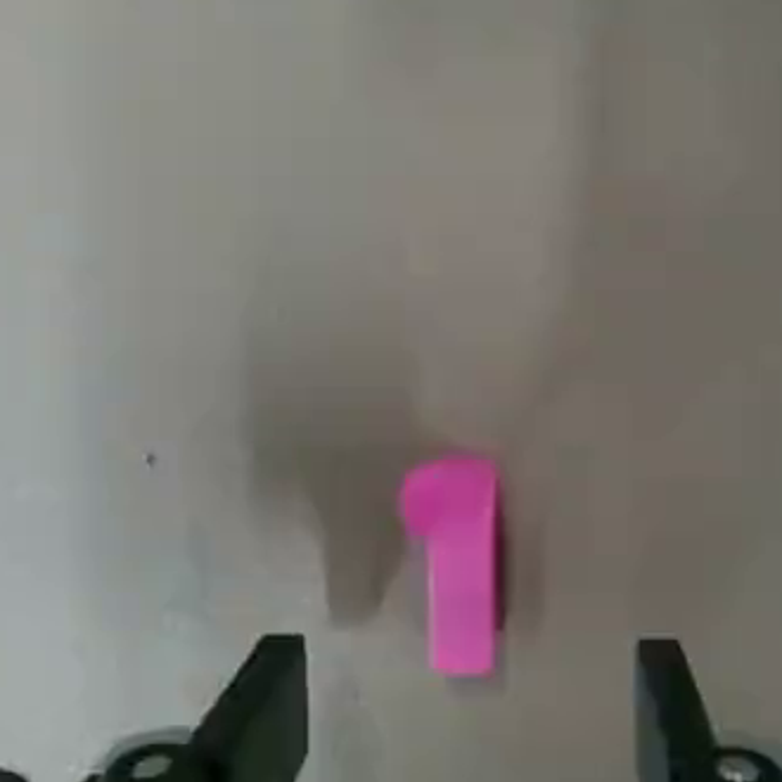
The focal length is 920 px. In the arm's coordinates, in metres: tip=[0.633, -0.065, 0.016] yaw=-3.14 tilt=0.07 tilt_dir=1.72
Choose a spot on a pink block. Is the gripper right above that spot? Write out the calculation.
Pink block: at (449, 501)
Where the gripper would land: (477, 654)
Gap right in the image: about -0.004 m
Gap up in the image: about 0.029 m
Image right, in the arm's axes = (cos(yaw), sin(yaw)) = (cos(-3.14), sin(-3.14)) = (-1.000, -0.002)
Image up, in the arm's axes = (-sin(yaw), cos(yaw)) = (0.002, -1.000)
Move = gap right * image right + gap up * image up = -0.004 * (-1.000, -0.002) + 0.029 * (0.002, -1.000) = (0.004, -0.029) m
Goal = tip + move = (0.633, -0.065) + (0.004, -0.029) = (0.637, -0.094) m
Distance to move = sqrt(0.004^2 + (-0.029)^2) = 0.029 m
Lined up (within 0.02 m)? 0.029 >= 0.02, so no
